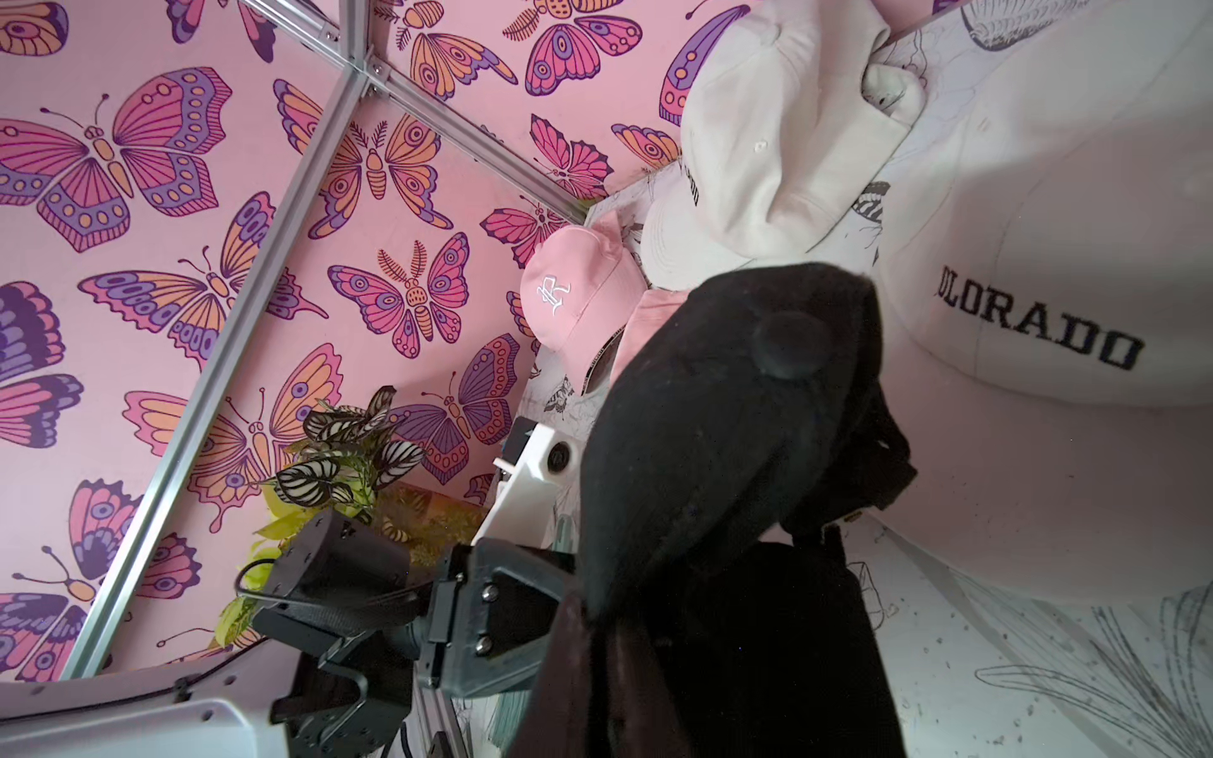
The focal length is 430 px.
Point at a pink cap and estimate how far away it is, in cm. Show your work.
Position in the image: (583, 280)
Edge pixels: (545, 345), (618, 223)
Size in pixels = √((618 - 545)² + (345 - 223)²) = 142 px
Actual size ≈ 17.7 cm
Distance = focal length × actual size / size in pixels = 430 × 17.7 / 142 = 53.6 cm
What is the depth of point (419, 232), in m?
0.691
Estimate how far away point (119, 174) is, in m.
0.523
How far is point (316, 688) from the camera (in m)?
0.240
